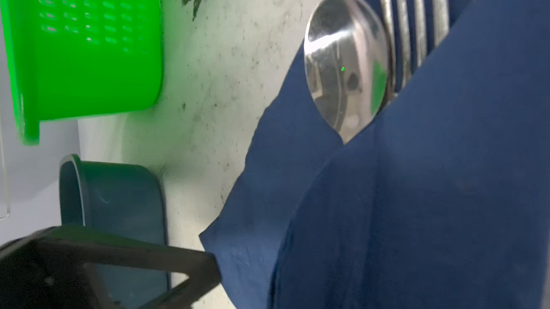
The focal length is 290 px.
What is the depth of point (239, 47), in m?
0.17
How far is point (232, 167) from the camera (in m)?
0.18
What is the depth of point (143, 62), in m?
0.23
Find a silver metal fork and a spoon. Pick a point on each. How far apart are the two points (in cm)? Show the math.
Silver metal fork: pixel (418, 14), depth ≈ 9.0 cm
Spoon: pixel (345, 35), depth ≈ 9.9 cm
Offset across the image ≈ 2.1 cm
Depth offset = 9.9 - 9.0 = 0.9 cm
Straight-line distance = sqrt(offset across the image^2 + depth offset^2) = sqrt(2.1^2 + 0.9^2) = 2.3 cm
